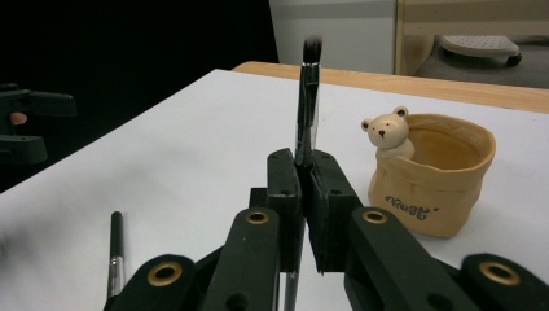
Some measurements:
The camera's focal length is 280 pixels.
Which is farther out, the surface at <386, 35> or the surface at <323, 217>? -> The surface at <386, 35>.
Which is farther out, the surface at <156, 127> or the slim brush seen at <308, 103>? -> The surface at <156, 127>.
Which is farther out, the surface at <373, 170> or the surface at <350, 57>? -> The surface at <350, 57>.
